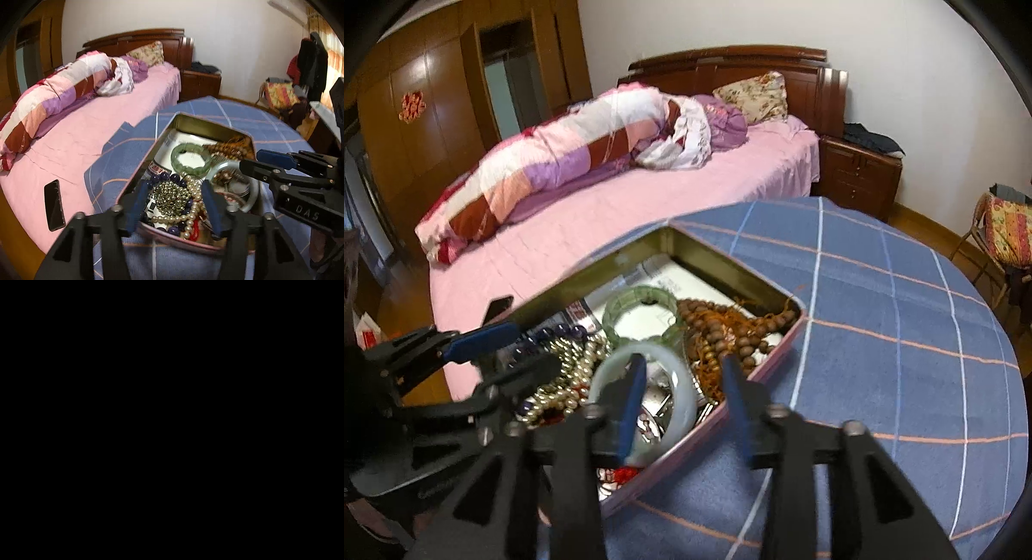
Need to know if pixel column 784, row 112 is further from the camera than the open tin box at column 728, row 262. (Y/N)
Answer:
Y
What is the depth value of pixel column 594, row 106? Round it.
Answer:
71 centimetres
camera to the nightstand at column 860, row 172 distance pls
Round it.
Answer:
114 centimetres
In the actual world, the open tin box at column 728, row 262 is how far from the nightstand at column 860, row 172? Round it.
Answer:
153 centimetres
